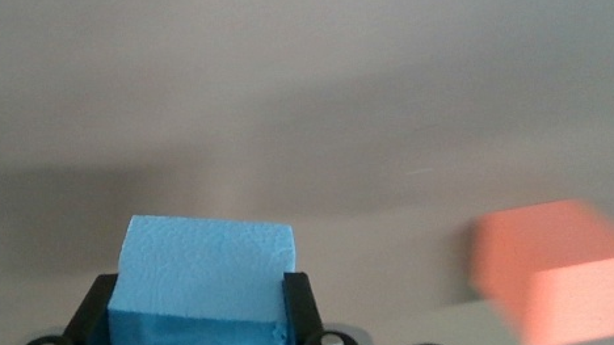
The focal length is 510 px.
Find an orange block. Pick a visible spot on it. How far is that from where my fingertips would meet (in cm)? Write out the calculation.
Where the fingertips would meet: pixel (202, 297), depth ~ 16.4 cm
Orange block: pixel (566, 274), depth ~ 28.5 cm
Ahead = object depth - fingertip depth = 28.5 - 16.4 = 12.1 cm
Right of the fingertips ~ 19.8 cm
Down from the fingertips ~ 3.3 cm
Distance = sqrt(ahead**2 + right**2 + down**2) = sqrt(12.1**2 + 19.8**2 + 3.3**2) = 23.4 cm
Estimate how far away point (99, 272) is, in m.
0.31
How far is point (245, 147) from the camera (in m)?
0.29
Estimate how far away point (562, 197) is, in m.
0.34
